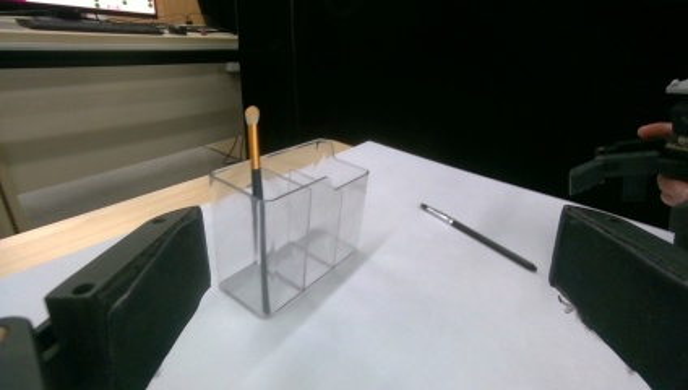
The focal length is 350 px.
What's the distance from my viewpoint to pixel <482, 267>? 35.1cm.
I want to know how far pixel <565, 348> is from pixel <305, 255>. 21.2cm.
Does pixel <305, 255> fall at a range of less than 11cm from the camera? No.
